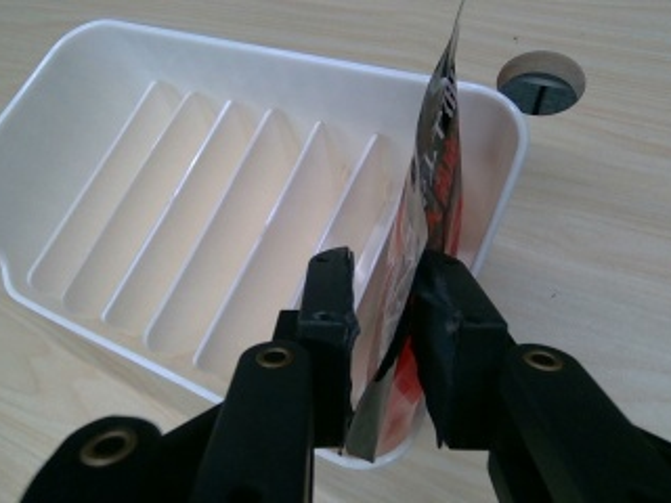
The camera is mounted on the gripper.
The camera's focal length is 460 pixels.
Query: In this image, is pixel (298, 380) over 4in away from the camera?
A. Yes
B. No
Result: B. No
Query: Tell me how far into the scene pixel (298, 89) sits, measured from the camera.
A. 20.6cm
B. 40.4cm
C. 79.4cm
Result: A. 20.6cm
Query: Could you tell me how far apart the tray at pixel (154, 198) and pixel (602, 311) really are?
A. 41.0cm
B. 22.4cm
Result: B. 22.4cm
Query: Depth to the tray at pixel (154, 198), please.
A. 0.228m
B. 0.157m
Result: A. 0.228m
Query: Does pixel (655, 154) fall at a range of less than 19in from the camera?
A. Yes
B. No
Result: A. Yes
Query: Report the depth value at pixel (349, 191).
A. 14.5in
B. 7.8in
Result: B. 7.8in
